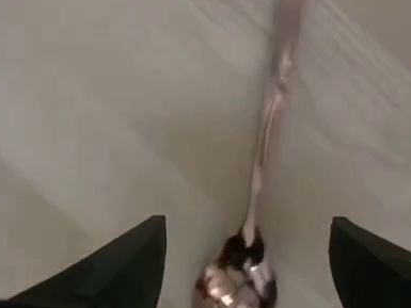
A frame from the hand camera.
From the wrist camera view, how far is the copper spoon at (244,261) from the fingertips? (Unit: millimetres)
50 mm

